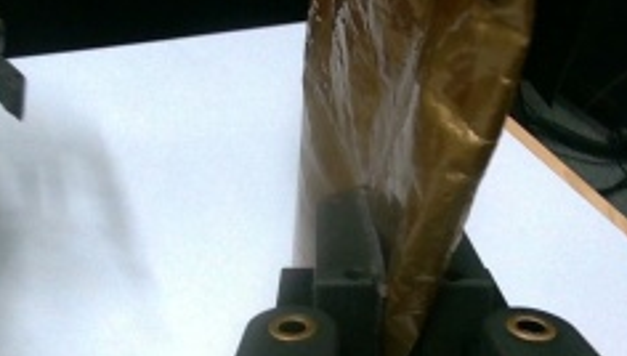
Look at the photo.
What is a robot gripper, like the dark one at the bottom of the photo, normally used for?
It is used to grasp, hold and move objects.
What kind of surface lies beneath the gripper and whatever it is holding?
A white, flat surface
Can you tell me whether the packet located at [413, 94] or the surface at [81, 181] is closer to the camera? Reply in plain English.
Between the packet located at [413, 94] and the surface at [81, 181], the one more in the foreground is the packet located at [413, 94].
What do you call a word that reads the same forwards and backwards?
A palindrome
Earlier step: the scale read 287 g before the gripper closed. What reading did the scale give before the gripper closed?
287 g
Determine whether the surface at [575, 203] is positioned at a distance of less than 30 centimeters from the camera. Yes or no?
no
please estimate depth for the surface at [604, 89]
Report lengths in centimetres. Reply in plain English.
The distance between the lens and the surface at [604, 89] is 156.6 centimeters.
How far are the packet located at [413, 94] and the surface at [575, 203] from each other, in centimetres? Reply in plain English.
The estimated distance from the surface at [575, 203] to the packet located at [413, 94] is 48.0 centimeters.
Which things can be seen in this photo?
A dark gripper with brass-coloured rings, a shiny golden-brown packet, a white surface with a wooden-looking edge, and some dark cables are in view.
